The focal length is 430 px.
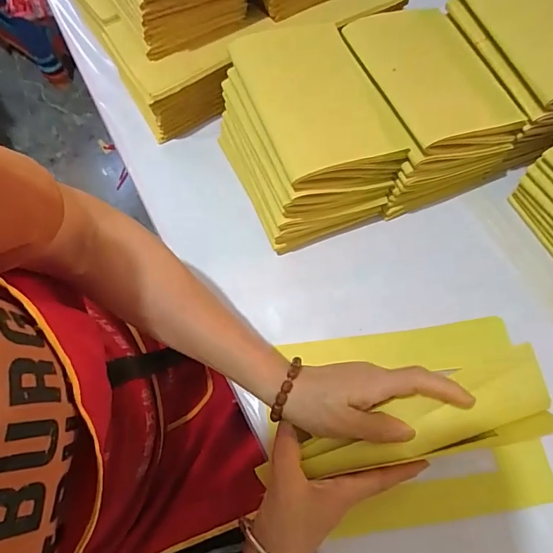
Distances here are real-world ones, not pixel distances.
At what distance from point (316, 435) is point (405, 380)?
3.21 inches

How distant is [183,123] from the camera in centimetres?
49.7

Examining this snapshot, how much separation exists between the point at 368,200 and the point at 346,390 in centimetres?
19.4

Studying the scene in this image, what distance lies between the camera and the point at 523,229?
0.452 metres

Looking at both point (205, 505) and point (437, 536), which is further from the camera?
point (205, 505)

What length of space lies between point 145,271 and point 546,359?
368mm

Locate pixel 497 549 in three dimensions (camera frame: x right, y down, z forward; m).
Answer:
(0.174, 0.214, 0.341)

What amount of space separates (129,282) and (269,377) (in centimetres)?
12.6

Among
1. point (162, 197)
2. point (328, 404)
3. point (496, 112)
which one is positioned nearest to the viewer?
point (328, 404)

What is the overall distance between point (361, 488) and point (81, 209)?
0.279 meters

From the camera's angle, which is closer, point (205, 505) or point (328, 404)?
point (328, 404)

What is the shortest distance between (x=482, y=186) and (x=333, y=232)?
17.3cm

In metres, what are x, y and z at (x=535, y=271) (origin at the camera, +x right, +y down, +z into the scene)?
(0.261, -0.005, 0.437)

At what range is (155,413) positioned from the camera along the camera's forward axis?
0.448 meters

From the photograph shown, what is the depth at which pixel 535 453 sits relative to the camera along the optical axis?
1.204 ft

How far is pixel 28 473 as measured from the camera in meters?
0.194

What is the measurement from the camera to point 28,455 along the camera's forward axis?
19.3 cm

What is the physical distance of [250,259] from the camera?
480 millimetres

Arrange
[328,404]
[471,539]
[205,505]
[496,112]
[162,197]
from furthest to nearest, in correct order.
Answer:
1. [162,197]
2. [205,505]
3. [496,112]
4. [471,539]
5. [328,404]

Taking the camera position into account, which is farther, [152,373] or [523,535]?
[152,373]

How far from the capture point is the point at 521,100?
40.2 cm

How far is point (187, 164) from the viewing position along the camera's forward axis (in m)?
0.509

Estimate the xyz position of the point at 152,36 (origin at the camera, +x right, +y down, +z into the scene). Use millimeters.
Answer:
(-125, -241, 436)
